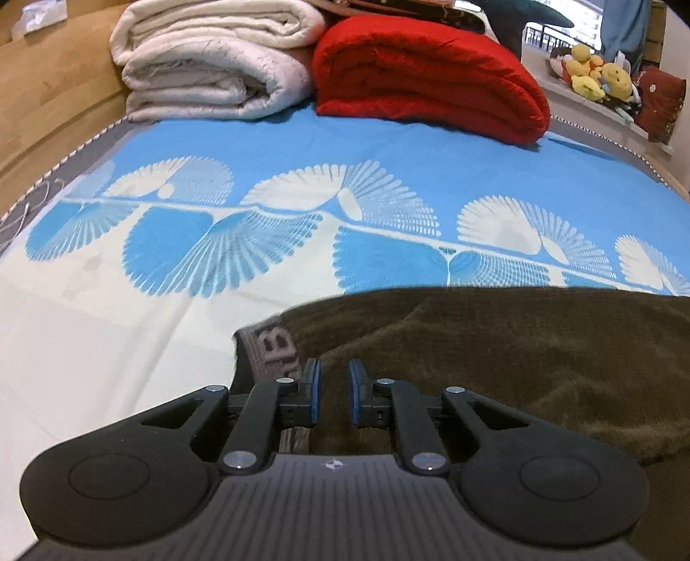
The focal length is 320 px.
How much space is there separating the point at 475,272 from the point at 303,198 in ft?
0.793

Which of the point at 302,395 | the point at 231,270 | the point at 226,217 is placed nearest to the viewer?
the point at 302,395

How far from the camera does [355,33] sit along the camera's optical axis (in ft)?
1.654

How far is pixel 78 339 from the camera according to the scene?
0.260 m

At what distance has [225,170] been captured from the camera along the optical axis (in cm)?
48.5

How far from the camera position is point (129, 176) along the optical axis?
0.490 m

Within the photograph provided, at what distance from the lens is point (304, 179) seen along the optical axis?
0.460 metres

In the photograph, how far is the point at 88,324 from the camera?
274 mm

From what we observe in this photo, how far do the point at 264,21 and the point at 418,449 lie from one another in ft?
2.707

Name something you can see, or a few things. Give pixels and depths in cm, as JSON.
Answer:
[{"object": "bedsheet", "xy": [108, 327], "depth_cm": 27.3}, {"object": "brown pants", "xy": [516, 353], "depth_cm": 25.1}, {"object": "waistband", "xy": [272, 350], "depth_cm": 23.2}]

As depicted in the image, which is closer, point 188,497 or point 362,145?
point 188,497

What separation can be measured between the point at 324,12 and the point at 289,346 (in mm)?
773

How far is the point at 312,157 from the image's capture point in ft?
1.689

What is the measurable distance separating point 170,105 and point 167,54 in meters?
0.156

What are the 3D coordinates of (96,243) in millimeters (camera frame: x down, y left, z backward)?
(-65, 344, -364)

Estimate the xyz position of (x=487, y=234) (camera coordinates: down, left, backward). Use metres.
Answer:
(-0.073, -0.201, -0.391)

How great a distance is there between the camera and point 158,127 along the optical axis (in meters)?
0.655

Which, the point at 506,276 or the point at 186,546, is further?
the point at 506,276
